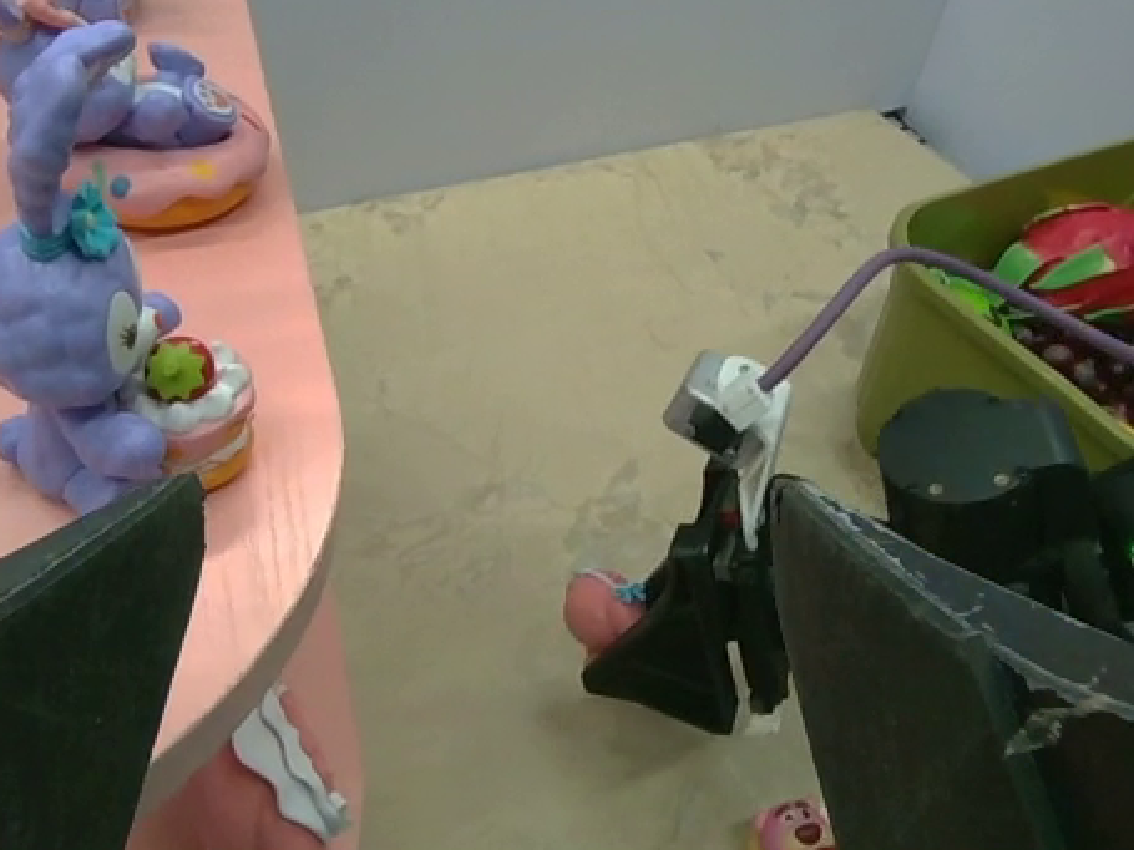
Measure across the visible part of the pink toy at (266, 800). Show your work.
Real span ~ 3.9 cm
Edges: (200, 833), (330, 770)
Span in the image = sqrt((330 - 200)**2 + (833 - 770)**2) = 144 px
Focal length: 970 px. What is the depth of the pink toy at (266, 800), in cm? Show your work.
Distance = focal length * real span / span in the image = 970 * 3.9 / 144 = 26.3 cm
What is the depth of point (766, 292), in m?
0.84
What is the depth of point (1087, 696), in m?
0.07
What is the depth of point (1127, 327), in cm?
69.4
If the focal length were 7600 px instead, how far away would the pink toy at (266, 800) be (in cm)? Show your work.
Distance = focal length * real span / span in the image = 7600 * 3.9 / 144 = 205.8 cm
